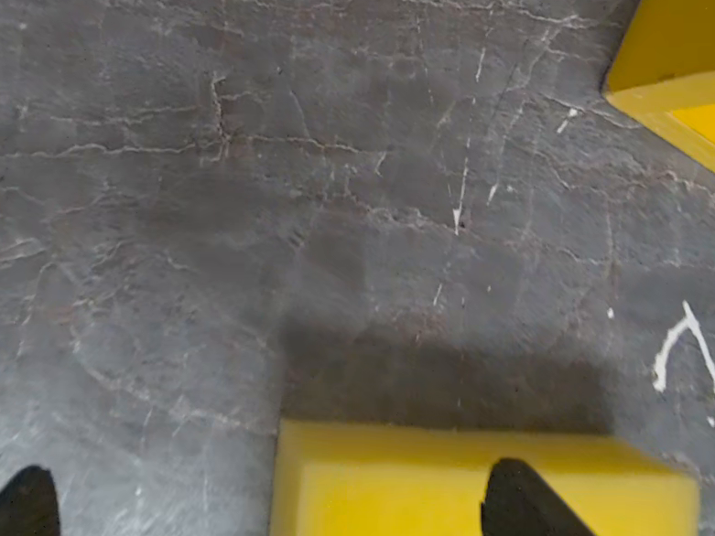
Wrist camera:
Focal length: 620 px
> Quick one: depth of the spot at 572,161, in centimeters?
Close to 18.6 cm.
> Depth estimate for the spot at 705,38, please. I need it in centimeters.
The camera is 15.6 cm from the spot at 705,38.
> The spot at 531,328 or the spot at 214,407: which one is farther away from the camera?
The spot at 531,328, it's more distant.
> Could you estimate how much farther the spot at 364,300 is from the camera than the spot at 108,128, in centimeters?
Looks like 2.5 cm.
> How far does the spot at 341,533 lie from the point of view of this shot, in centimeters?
14.2 cm from the camera.
